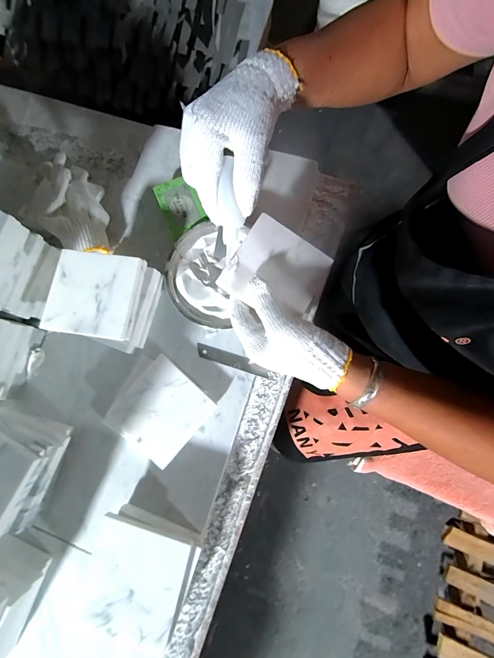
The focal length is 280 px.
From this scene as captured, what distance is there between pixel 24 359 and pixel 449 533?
1.180 metres

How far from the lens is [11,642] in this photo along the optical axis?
0.994ft

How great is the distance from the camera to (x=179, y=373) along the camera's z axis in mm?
365

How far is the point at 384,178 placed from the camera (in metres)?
1.263

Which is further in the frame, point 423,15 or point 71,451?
point 71,451

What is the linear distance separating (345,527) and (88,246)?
1170 mm

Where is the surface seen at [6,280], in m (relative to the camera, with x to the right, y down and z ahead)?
(-0.276, -0.057, 0.309)

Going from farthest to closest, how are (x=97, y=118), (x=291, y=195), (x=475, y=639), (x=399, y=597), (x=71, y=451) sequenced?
(x=399, y=597) → (x=475, y=639) → (x=97, y=118) → (x=291, y=195) → (x=71, y=451)

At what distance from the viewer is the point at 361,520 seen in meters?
1.025

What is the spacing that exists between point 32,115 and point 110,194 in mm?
249

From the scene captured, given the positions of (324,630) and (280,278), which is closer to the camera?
(280,278)

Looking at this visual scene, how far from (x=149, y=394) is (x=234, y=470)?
0.475 feet

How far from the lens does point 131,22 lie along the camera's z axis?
108.0cm

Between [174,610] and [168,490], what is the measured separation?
108mm

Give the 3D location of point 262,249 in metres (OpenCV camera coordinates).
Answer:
(0.017, -0.091, 0.317)

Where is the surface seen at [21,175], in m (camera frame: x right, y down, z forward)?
(-0.382, -0.262, 0.453)

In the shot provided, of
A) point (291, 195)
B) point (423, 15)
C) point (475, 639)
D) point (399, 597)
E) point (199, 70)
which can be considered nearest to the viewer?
point (423, 15)

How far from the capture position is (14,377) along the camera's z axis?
363 millimetres

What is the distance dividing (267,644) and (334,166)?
1724mm

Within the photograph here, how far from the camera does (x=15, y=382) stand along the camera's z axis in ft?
1.201

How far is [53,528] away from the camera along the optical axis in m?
0.347

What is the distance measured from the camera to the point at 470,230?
22.7cm

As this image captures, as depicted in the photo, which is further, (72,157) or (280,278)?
(72,157)
